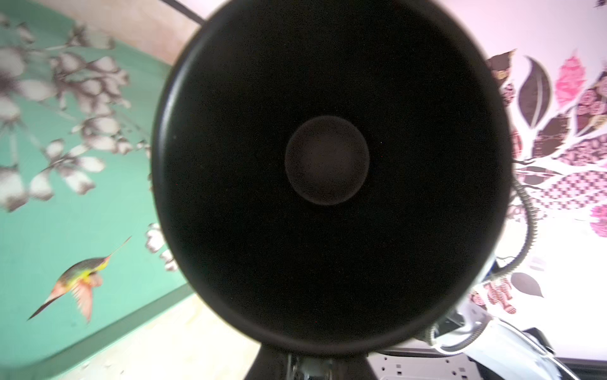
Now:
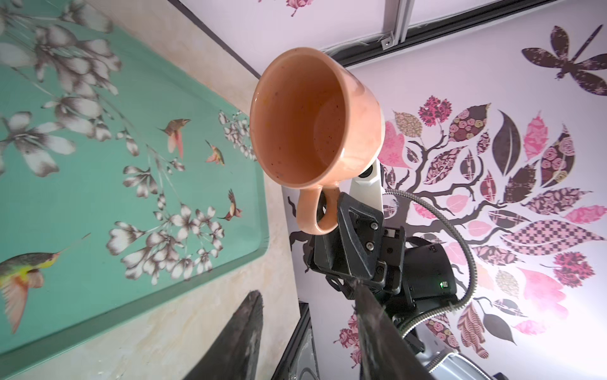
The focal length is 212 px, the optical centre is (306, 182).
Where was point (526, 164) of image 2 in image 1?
[558, 113]
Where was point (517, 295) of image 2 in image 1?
[545, 251]
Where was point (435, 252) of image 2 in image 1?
moved
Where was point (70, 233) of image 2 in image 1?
[114, 239]
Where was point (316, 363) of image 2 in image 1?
hidden
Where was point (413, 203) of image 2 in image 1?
hidden
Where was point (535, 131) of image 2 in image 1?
[569, 74]
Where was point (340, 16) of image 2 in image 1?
out of view
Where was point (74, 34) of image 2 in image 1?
[82, 58]
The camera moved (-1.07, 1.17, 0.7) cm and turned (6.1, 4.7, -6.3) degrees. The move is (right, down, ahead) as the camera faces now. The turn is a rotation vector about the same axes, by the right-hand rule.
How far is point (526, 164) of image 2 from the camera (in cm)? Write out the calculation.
In image 1: (558, 113)
Lens distortion: small
Corrected for the turn = (558, 113) rotated by (-6.1, -4.7, 6.3) degrees = (519, 166)
Parallax in x = 519 - 526 = -7 px, too small to triangulate
Estimated depth ≈ 57.2 cm
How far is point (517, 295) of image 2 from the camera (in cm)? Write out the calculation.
In image 1: (545, 251)
Lens distortion: small, but non-square pixels can throw off triangulation
Estimated depth ≈ 58.4 cm
